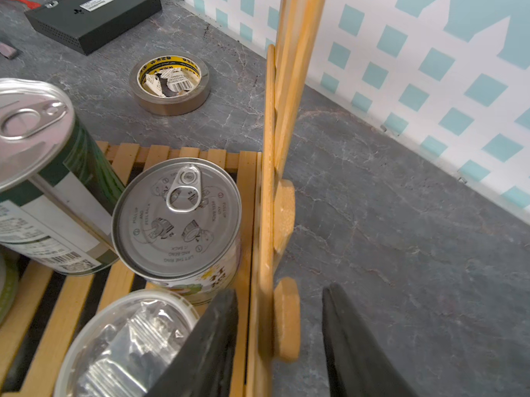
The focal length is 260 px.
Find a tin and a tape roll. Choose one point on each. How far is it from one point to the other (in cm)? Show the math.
Tin: at (178, 209), depth ≈ 16.3 cm
Tape roll: at (178, 105), depth ≈ 32.8 cm
Offset across the image ≈ 11.5 cm
Depth offset = 32.8 - 16.3 = 16.5 cm
Distance = √(offset across the image² + depth offset²) = √(11.5² + 16.5²) = 20.1 cm
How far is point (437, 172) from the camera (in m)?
0.347
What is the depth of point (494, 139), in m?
0.334
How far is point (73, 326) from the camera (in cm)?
18.8
